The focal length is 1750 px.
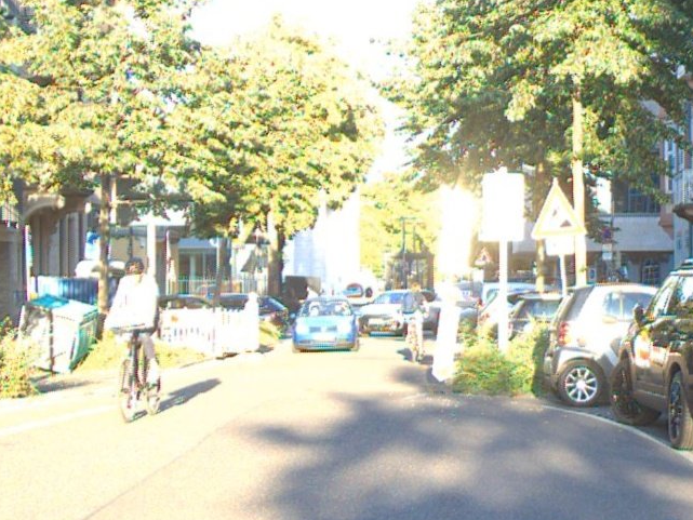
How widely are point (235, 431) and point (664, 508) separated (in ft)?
24.4

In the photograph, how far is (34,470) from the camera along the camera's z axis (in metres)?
15.6

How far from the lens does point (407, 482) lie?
13.8m

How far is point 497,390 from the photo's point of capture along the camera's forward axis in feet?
83.4

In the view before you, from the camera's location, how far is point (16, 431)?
66.1 ft

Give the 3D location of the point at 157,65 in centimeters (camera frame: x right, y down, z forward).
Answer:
(-375, -371, 3561)

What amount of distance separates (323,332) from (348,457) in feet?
99.3

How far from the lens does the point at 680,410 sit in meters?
16.5

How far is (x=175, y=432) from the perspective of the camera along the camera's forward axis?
19.0 m

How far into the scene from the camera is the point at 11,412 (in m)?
23.6

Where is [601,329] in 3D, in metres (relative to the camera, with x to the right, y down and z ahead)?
(3.32, 0.86, 22.56)

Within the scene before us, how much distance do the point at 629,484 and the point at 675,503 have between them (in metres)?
1.13

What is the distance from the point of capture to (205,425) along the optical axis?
777 inches

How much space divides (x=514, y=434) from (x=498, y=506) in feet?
18.7

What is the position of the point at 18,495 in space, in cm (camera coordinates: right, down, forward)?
(-249, 172, 1365)

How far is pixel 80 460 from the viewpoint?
16353 mm
